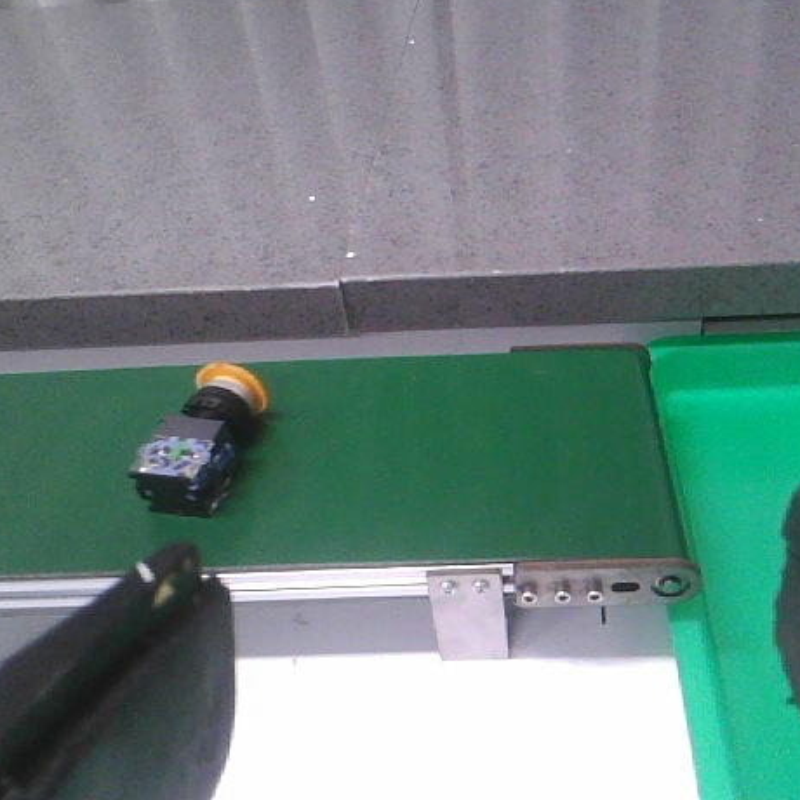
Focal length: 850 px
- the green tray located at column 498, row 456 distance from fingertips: 12 in
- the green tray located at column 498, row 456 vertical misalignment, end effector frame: down 5 in
